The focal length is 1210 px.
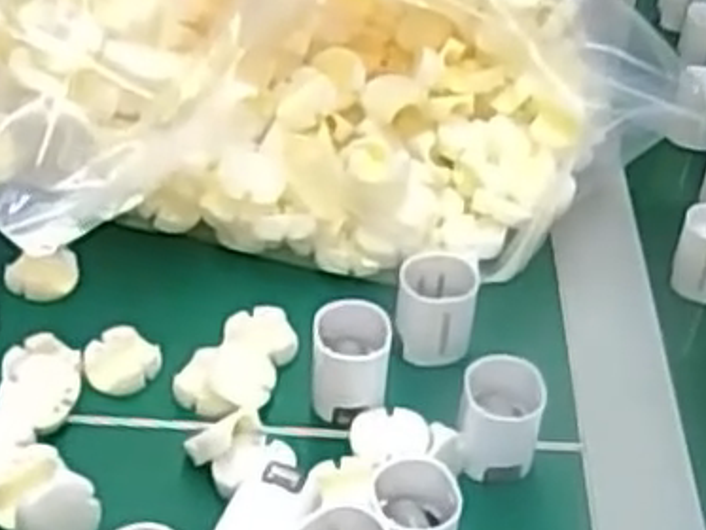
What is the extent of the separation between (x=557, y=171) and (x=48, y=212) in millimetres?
210

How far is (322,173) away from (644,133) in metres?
0.136

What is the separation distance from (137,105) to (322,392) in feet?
0.460

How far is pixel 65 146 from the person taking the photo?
462 millimetres

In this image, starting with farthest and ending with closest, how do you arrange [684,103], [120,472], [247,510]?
[684,103] > [120,472] > [247,510]

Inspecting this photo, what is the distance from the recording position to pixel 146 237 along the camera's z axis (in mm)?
509

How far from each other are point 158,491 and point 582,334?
0.640 ft

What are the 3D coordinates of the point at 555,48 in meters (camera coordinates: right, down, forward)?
(0.092, -0.098, 0.538)

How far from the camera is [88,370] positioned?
46.1 cm

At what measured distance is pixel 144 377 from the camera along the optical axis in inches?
18.18

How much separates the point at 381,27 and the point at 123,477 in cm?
25.3

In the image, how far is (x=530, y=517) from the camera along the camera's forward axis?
0.431 meters

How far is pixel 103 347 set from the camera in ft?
1.524

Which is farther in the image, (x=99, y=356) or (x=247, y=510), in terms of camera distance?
(x=99, y=356)

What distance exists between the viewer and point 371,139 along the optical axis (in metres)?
0.524

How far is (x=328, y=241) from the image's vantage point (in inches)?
19.87

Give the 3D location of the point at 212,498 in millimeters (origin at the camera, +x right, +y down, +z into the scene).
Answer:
(-47, 80, 421)

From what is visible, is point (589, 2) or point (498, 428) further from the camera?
point (589, 2)

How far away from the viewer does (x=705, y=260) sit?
1.704 feet

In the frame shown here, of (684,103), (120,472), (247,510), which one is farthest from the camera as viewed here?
(684,103)

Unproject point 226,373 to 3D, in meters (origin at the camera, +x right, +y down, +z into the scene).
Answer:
(-0.047, 0.040, 0.455)

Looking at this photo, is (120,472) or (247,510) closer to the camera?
(247,510)

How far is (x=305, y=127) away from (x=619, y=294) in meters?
0.153
